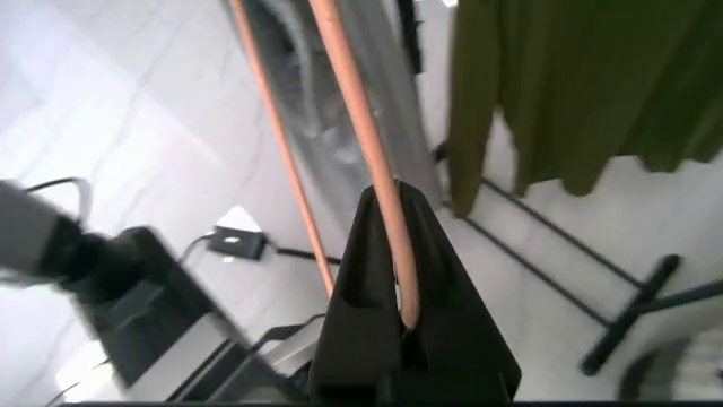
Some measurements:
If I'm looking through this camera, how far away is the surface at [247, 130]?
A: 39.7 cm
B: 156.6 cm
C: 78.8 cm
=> B: 156.6 cm
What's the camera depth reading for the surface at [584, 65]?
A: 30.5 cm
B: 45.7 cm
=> B: 45.7 cm
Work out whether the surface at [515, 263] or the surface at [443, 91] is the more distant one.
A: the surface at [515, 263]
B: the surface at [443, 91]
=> B: the surface at [443, 91]
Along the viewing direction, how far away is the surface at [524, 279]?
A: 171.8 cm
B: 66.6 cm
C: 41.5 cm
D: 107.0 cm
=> D: 107.0 cm
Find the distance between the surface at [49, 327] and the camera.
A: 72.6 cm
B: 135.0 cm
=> B: 135.0 cm
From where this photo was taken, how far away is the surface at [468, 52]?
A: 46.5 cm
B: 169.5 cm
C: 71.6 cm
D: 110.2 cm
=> A: 46.5 cm
